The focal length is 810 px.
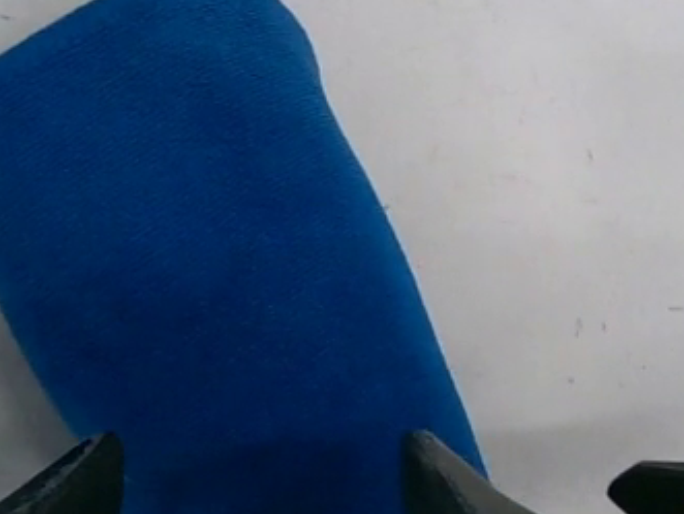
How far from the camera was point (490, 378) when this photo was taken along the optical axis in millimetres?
282

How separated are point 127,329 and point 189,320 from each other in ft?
0.043

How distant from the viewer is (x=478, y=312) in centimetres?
27.9

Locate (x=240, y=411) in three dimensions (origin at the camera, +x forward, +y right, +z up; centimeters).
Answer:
(17.3, -2.2, -3.4)

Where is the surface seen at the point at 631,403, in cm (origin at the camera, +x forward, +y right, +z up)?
(32.7, 11.7, -6.0)

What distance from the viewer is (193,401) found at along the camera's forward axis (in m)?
0.172

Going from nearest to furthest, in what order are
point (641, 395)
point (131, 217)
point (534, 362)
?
point (131, 217) < point (534, 362) < point (641, 395)

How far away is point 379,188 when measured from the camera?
255 mm

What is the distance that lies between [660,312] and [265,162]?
22.3 centimetres

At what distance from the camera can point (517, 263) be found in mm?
290

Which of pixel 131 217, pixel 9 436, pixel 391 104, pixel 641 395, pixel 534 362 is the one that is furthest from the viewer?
pixel 641 395

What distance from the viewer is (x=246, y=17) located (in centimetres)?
18.5

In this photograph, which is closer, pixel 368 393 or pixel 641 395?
pixel 368 393

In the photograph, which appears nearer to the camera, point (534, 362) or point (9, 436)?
point (9, 436)

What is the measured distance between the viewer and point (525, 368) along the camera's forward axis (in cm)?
29.2

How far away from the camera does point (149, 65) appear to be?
0.562 ft

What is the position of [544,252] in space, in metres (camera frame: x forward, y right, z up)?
(0.298, 0.074, 0.001)

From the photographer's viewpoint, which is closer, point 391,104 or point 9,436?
point 9,436

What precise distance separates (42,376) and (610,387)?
0.228 meters

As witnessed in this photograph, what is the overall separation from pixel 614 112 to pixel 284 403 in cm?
20.9

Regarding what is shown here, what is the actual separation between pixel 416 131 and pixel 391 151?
0.041 ft

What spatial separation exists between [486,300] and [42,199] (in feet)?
0.537

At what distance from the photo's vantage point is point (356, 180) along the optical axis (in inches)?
7.58
